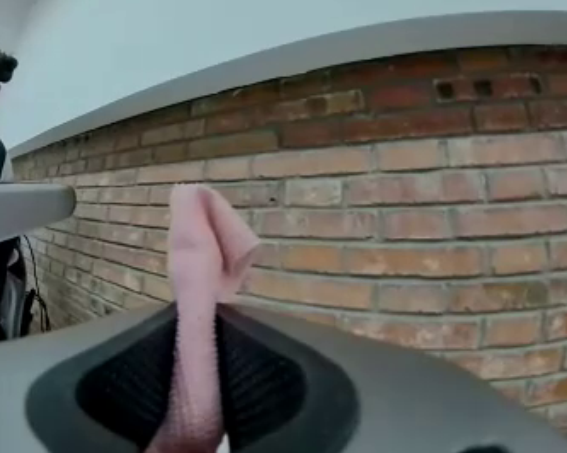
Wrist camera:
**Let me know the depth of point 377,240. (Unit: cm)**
Approx. 45.9 centimetres

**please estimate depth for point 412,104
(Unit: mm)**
Approx. 442 millimetres

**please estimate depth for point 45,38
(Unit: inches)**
Approx. 29.4 inches

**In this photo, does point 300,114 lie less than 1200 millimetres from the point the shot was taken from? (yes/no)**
Yes

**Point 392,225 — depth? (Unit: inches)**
Approx. 17.8 inches

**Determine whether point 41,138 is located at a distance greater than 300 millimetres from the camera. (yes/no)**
Yes

